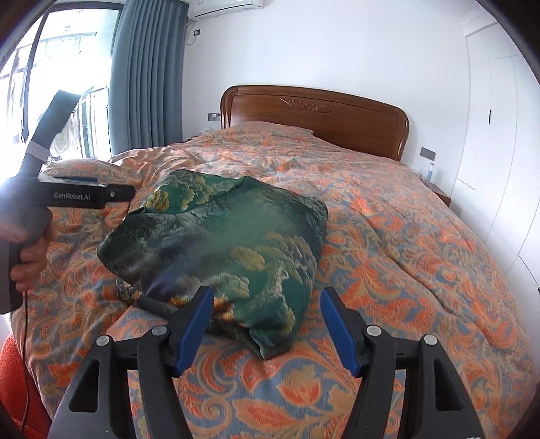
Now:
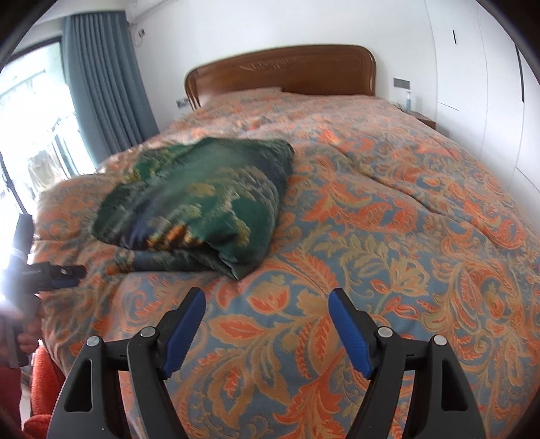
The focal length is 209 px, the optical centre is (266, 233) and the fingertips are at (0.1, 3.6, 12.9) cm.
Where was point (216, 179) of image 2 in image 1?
[266, 247]
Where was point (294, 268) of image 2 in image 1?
[324, 358]
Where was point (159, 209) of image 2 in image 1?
[194, 267]
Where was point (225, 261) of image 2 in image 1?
[255, 339]
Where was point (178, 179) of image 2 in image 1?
[219, 232]
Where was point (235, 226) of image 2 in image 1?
[284, 316]
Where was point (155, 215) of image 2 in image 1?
[189, 274]
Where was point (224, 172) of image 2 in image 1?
[274, 239]
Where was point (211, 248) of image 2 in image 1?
[246, 326]
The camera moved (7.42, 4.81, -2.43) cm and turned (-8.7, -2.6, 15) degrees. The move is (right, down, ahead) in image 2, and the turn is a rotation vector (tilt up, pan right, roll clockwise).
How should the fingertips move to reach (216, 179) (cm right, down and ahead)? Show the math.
Match in image 1: (266, 247)
Lens distortion: small
Without the rotation = (266, 247) rotated by (8.7, 2.6, -15) degrees = (275, 214)
Shift in x = 275 - 216 = 59 px
Pixels from centre = 275 - 266 = 9 px
Depth = (focal length * move right - pixels from centre * move ahead) / shift = (209 * 7.42 - 9 * (-2.43)) / 59 = (1550.78 - (-21.87)) / 59 = 1572.65 / 59 = 26.7 cm
Right of the camera ~ -6.6 cm
Down from the camera ~ -7.2 cm
From the fingertips = (right, down, depth) - fingertips = (-6.6, -7.2, 26.7) - (0.1, 3.6, 12.9) = (-6.7, -10.8, 13.8) cm
Between the fingers? no
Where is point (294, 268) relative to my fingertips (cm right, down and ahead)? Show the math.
Match in image 1: (324, 358)
Lens distortion: too large to triangulate
Depth ~ 23.6 cm
Right of the camera = (x - centre x) * depth / focal length = (294 - 266) * 23.6 / 209 = 3.2 cm
Down from the camera = (y - centre y) * depth / focal length = (268 - 233) * 23.6 / 209 = 4.0 cm
From the fingertips = (right, down, depth) - fingertips = (3.2, 4.0, 23.6) - (0.1, 3.6, 12.9) = (3.1, 0.4, 10.7) cm
Between the fingers? no
